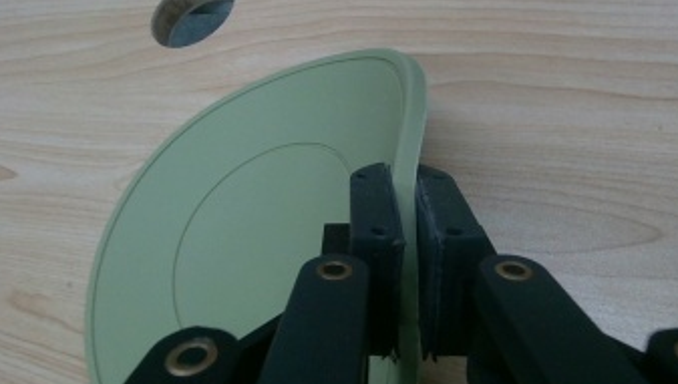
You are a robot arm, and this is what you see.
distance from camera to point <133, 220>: 18.5 cm
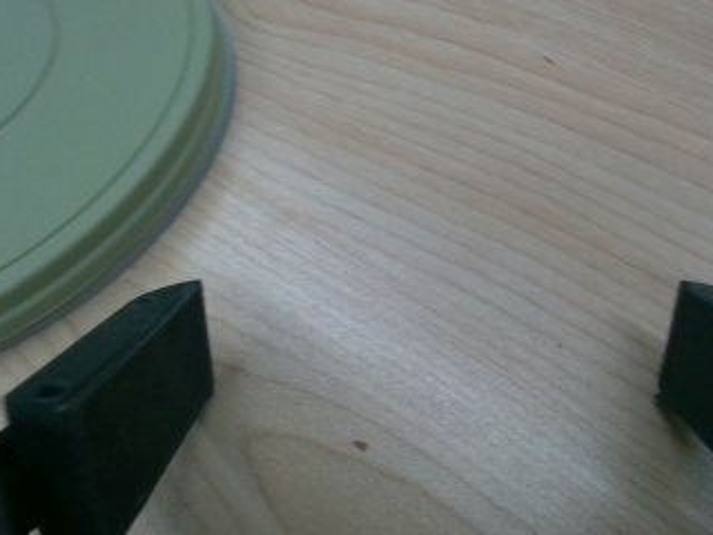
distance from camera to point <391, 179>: 12.0 cm
